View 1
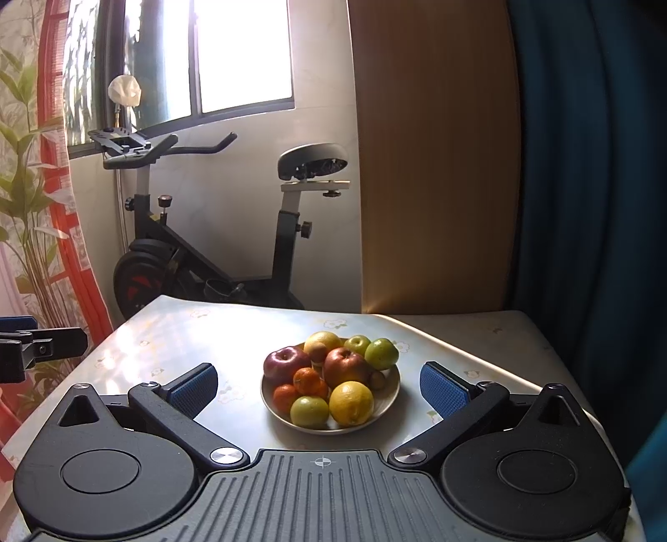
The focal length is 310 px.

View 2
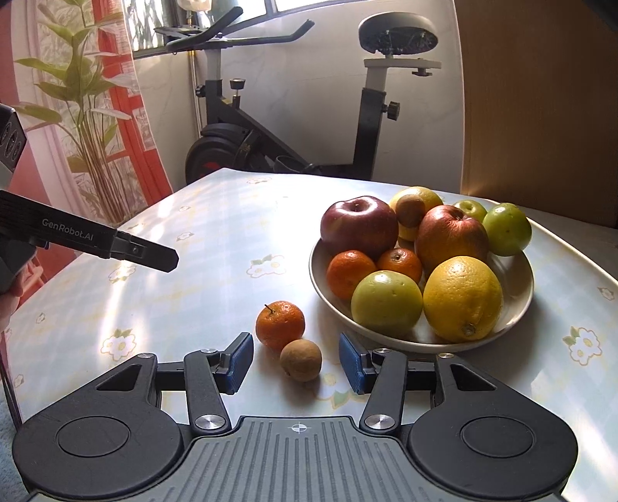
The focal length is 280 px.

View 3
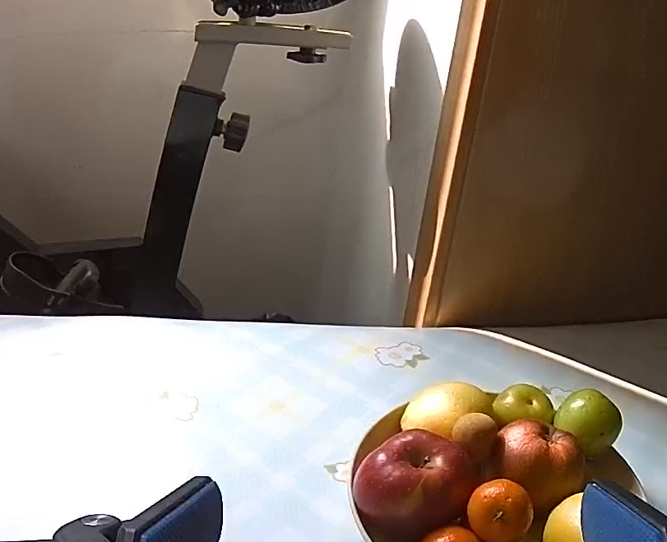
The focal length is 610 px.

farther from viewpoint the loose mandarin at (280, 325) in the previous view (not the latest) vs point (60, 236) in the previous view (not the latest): the loose mandarin at (280, 325) in the previous view (not the latest)
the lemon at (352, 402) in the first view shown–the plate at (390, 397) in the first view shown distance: 75 mm
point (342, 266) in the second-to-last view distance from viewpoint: 209 mm
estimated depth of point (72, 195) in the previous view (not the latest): 594 mm
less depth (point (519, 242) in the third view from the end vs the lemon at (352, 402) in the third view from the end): the lemon at (352, 402) in the third view from the end
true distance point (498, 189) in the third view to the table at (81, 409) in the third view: 403 mm
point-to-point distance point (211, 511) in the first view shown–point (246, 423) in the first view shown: 379 mm
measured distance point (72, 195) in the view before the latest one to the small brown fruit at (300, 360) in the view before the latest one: 795 mm
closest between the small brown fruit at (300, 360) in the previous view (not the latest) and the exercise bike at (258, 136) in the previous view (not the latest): the small brown fruit
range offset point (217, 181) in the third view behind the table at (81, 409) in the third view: 688 mm
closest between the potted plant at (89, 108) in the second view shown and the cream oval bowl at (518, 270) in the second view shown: the cream oval bowl
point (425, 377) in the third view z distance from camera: 507 mm
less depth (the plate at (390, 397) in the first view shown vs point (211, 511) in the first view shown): point (211, 511) in the first view shown
